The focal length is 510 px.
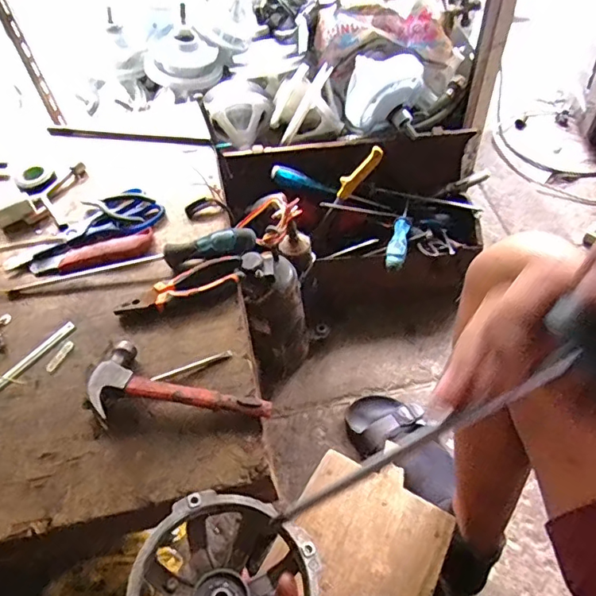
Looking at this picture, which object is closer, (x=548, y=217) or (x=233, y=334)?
(x=233, y=334)

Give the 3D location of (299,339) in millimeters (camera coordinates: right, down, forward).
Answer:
(2, 71, 864)

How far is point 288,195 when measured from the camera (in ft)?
2.970

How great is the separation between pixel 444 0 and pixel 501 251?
0.640 m

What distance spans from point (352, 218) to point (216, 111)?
32.4 cm

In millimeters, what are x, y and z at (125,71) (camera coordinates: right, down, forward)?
(-343, -450, 1009)

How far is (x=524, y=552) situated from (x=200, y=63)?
38.28 inches

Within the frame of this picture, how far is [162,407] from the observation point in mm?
512

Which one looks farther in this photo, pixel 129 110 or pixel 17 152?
pixel 129 110

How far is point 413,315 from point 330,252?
0.197 meters

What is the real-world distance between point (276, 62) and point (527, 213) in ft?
2.045

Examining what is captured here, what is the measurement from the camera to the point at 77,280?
25.00 inches

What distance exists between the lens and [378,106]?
0.881 meters

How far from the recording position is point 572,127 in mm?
1314

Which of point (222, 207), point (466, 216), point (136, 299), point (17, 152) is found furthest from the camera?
point (466, 216)

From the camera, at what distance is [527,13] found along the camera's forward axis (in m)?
1.841

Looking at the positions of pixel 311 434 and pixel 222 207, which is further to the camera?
pixel 311 434

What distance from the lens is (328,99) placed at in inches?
38.13

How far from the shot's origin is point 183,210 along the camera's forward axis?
69.6 centimetres

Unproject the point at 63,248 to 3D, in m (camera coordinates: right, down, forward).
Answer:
(-0.309, -0.066, 0.671)

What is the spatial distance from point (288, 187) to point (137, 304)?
40.3 centimetres

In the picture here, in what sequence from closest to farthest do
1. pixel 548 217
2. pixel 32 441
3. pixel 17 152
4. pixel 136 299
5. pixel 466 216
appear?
pixel 32 441 → pixel 136 299 → pixel 17 152 → pixel 466 216 → pixel 548 217

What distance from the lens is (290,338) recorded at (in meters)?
0.841
